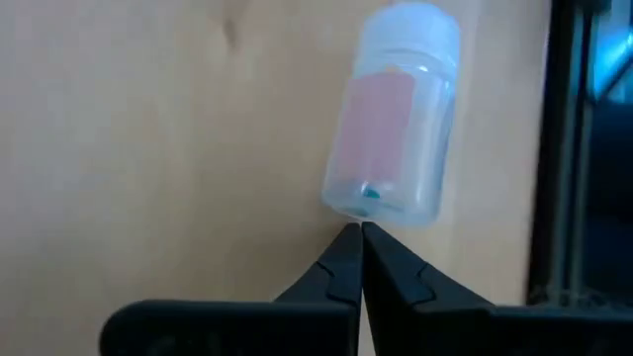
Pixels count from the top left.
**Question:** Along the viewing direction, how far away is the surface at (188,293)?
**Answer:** 4 in

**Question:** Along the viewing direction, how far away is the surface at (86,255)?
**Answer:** 3 in

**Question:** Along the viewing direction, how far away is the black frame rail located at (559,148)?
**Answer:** 6 in

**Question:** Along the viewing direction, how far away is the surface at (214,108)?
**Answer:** 4 in

